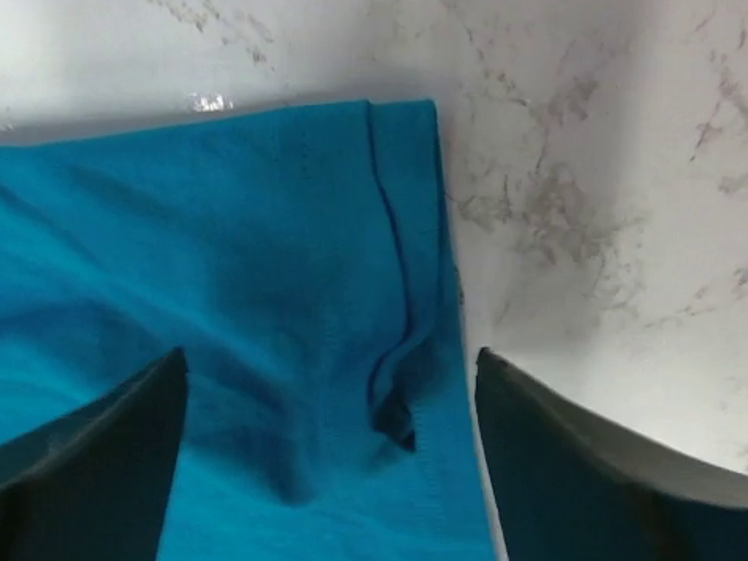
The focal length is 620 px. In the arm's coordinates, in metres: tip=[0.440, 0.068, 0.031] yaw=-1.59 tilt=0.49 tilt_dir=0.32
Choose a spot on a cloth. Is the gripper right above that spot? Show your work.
Cloth: at (13, 280)
Going straight down, the gripper lands at: (333, 355)
Gap right in the image: about -0.088 m
Gap up in the image: about 0.013 m
Image right, in the arm's axes = (cos(yaw), sin(yaw)) = (cos(-1.59), sin(-1.59)) = (-0.019, -1.000)
Image up, in the arm's axes = (-sin(yaw), cos(yaw)) = (1.000, -0.019)
Move = gap right * image right + gap up * image up = -0.088 * (-0.019, -1.000) + 0.013 * (1.000, -0.019) = (0.015, 0.088) m
Target = tip + move = (0.440, 0.068) + (0.015, 0.088) = (0.455, 0.156) m
Distance to move = sqrt(0.015^2 + 0.088^2) = 0.089 m
Lined up (within 0.02 m)? 0.089 >= 0.02, so no
